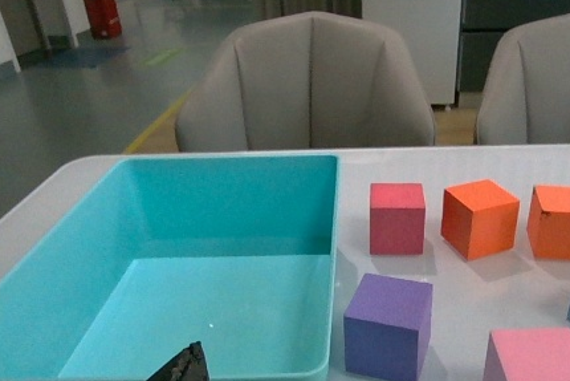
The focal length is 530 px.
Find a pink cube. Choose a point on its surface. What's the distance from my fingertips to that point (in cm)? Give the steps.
Where the fingertips would meet: at (406, 338), depth ≈ 10.2 cm
Pink cube: at (397, 205), depth ≈ 55.7 cm
Ahead = object depth − fingertip depth = 55.7 − 10.2 = 45.5 cm
Right of the fingertips ≈ 3.0 cm
Down from the fingertips ≈ -4.4 cm
Distance = √(ahead² + right² + down²) = √(45.5² + 3.0² + (-4.4)²) = 45.8 cm
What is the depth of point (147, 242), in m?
0.597
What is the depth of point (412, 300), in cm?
41.2
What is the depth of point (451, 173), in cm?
77.0
